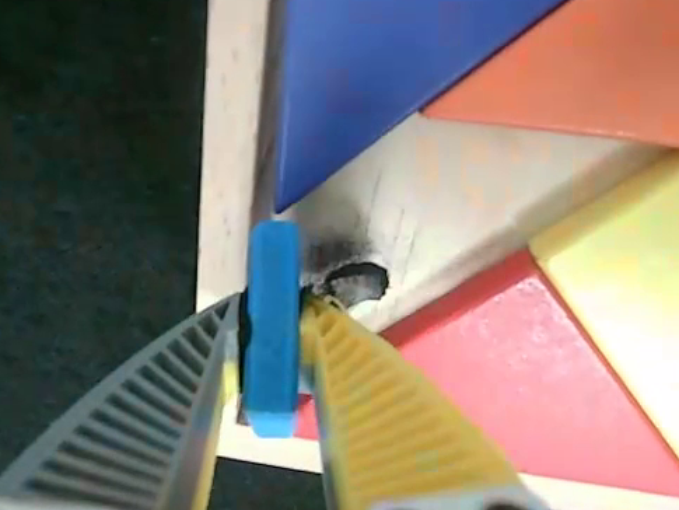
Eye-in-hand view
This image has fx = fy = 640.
In camera coordinates, the wooden tray seen at (231, 100) has a depth of 10.8 centimetres.
The red triangle seen at (486, 367) appears at a camera distance of 13.3 centimetres.
Of the point at (602, 432) and the dark-blue triangle seen at (388, 30), nearest the camera position is the dark-blue triangle seen at (388, 30).
